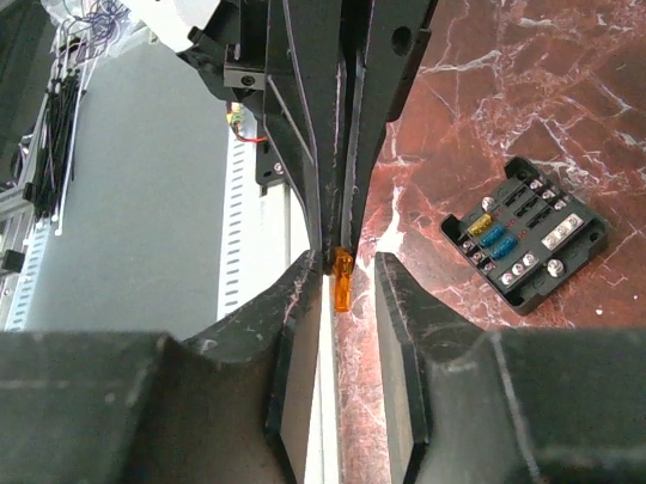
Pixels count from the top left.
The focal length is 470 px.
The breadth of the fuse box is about three inches.
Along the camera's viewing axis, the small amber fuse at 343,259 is six inches out.
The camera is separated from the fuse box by thirteen inches.
